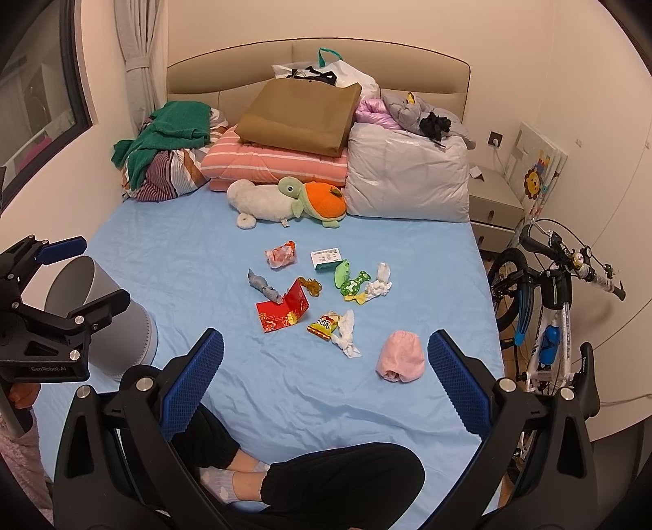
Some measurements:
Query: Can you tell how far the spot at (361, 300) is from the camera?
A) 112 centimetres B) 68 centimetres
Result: B)
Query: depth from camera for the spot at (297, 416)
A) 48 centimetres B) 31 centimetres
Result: A)
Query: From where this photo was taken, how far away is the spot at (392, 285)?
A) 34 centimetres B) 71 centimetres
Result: B)
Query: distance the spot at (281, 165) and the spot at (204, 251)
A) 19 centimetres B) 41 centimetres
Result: B)
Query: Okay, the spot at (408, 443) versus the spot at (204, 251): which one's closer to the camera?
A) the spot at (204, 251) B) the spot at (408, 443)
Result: B)
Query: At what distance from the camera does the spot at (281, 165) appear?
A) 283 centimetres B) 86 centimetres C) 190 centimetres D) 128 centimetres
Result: B)
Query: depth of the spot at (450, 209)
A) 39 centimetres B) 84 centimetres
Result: B)
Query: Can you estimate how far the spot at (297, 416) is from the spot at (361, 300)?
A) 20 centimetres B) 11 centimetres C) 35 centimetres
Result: C)
